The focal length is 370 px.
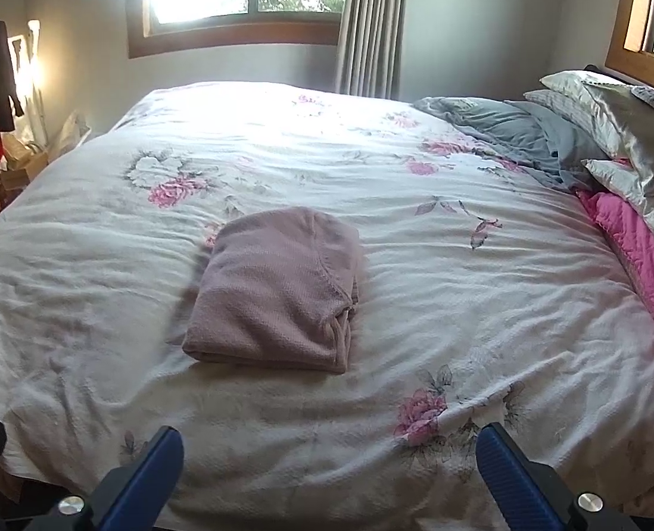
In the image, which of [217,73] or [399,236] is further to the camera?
[217,73]

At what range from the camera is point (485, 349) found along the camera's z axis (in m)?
0.481

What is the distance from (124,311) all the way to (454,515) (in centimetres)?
52.4

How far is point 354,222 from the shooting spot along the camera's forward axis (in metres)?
0.694

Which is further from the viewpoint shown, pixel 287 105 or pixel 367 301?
pixel 287 105

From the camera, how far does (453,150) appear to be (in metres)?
1.035

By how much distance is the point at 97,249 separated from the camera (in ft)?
1.825

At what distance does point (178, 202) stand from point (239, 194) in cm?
12.7

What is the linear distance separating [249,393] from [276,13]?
2.271 meters

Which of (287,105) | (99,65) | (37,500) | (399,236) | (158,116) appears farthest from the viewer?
(99,65)

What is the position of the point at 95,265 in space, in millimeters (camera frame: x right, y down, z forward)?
(-387, -14, 525)

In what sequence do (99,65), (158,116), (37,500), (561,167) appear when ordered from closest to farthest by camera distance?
(37,500)
(561,167)
(158,116)
(99,65)

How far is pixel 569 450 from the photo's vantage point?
35.9cm

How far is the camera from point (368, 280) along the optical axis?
574mm

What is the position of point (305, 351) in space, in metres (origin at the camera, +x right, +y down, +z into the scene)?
(-0.026, 0.105, 0.438)

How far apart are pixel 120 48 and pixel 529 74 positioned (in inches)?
104.78

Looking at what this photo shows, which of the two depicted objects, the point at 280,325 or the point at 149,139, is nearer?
the point at 280,325

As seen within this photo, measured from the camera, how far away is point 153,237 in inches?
23.66

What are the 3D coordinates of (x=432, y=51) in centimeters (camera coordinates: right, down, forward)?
(60.6, -129.2, 183.8)

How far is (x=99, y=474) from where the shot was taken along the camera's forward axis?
0.327 metres

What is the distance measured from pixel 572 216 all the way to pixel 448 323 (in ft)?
1.849

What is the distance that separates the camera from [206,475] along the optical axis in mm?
360

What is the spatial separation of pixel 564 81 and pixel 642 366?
112.4 cm
